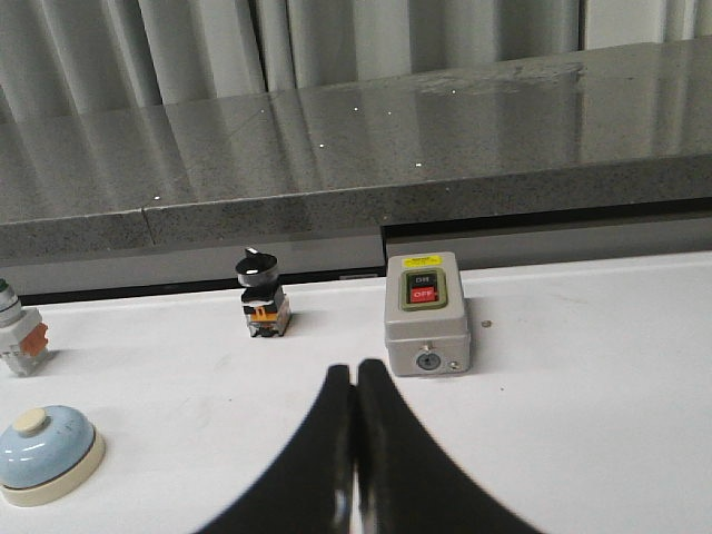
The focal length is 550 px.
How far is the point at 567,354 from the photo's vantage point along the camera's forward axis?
39.4 centimetres

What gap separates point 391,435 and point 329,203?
0.420 meters

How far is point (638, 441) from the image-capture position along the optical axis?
1.046 feet

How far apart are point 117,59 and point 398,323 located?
970 mm

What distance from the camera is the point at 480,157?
518mm

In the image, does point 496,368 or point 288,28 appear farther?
point 288,28

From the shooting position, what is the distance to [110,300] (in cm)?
56.9

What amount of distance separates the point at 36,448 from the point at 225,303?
218 millimetres

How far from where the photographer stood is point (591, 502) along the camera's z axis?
0.288 meters

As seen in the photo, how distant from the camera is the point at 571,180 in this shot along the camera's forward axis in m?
0.462

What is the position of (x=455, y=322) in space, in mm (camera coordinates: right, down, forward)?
(70, 46, 370)

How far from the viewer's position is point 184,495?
33.1 centimetres

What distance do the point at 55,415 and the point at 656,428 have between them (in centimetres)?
37.5

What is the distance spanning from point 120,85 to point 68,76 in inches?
3.78

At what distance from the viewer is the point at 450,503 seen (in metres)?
0.066

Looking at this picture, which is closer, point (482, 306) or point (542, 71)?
point (482, 306)

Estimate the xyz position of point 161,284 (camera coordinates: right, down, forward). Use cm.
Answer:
(-19.8, 3.1, 57.2)

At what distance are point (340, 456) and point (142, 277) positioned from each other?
0.536 m

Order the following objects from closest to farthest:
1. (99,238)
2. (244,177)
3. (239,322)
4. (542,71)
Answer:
1. (239,322)
2. (99,238)
3. (244,177)
4. (542,71)

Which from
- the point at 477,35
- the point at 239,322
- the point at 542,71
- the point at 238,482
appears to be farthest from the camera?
the point at 477,35

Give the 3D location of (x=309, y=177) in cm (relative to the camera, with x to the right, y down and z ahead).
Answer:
(-4.2, -7.6, 53.9)

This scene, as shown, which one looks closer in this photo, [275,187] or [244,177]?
[275,187]

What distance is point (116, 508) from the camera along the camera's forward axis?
32.9 cm
